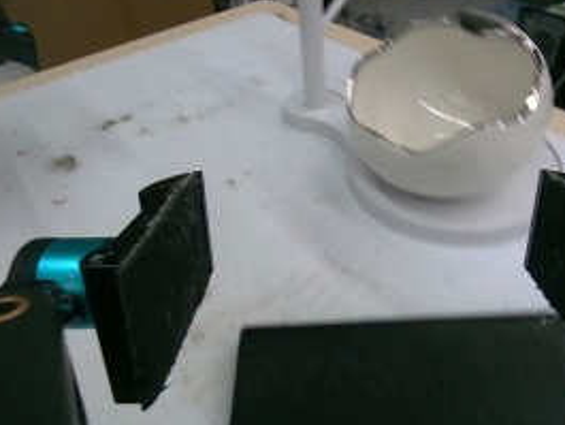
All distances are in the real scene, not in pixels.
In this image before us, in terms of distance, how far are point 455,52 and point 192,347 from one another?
0.269m

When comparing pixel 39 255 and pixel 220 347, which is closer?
pixel 39 255

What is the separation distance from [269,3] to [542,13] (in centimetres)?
99.5

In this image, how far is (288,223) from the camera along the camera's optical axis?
1.119 ft

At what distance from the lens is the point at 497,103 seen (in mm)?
319

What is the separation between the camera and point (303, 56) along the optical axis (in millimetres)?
405

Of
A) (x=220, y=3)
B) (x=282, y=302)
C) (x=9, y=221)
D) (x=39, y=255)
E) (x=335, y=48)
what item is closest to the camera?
(x=39, y=255)

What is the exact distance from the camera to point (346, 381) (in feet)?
0.739

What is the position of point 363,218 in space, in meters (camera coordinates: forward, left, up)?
(0.336, -0.060, -0.005)

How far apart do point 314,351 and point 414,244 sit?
0.377 feet

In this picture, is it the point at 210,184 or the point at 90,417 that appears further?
the point at 210,184

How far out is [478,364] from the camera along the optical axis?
0.727 feet

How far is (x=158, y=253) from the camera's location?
0.084m

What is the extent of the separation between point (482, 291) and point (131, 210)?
26.4 centimetres

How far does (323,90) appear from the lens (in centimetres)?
42.5

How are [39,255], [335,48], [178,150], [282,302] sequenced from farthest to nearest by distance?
[335,48]
[178,150]
[282,302]
[39,255]

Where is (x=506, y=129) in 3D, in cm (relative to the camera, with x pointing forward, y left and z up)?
(25.0, -12.6, 4.7)

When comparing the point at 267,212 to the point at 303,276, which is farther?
the point at 267,212

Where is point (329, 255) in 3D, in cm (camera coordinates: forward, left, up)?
(31.3, -3.3, -2.9)

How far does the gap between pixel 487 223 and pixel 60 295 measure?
281 millimetres

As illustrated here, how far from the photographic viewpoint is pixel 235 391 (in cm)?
23.1

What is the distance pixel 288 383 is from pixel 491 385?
0.325 ft

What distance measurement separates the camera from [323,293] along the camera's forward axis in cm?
29.0
